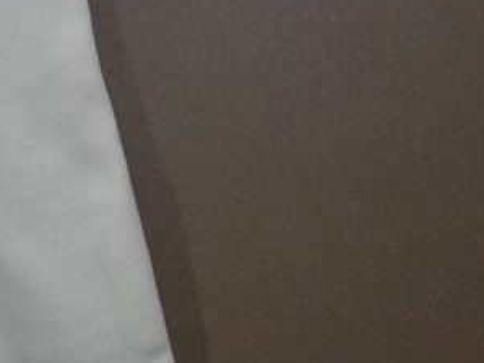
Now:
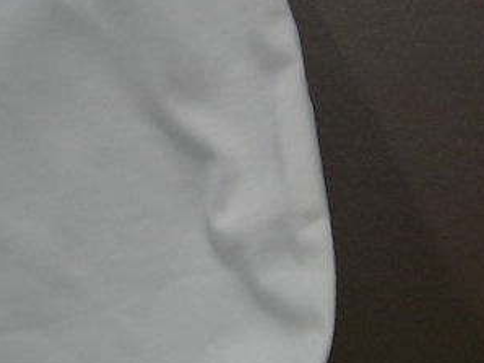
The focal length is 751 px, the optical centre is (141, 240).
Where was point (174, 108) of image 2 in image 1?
out of view
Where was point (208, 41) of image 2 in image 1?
[8, 122]
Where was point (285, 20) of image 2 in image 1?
[102, 105]
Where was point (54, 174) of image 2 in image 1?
out of view
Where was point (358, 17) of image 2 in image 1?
[180, 100]
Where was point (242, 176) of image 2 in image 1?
[44, 284]
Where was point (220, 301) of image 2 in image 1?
out of view
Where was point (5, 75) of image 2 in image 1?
out of view
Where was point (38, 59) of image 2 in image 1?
out of view
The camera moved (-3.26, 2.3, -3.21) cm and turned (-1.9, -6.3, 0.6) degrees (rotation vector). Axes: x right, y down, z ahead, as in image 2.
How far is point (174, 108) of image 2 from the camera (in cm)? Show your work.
Match in image 1: out of view, so can't triangulate
Depth by eye ~ 22.1 cm
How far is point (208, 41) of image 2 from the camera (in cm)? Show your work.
Match in image 1: (8, 122)
Lens distortion: small
Without the rotation = (8, 122) rotated by (1.9, 6.3, -0.6) degrees = (90, 99)
Shift in x = 90 - 208 = -118 px
Pixels from centre = 90 - 141 = -51 px
Depth = (focal length * move right - pixels from centre * move ahead) / shift = (751 * (-3.26) - (-51) * (-3.21)) / (-118) = (-2448.26 - 163.71) / (-118) = -2611.97 / (-118) = 22.1 cm
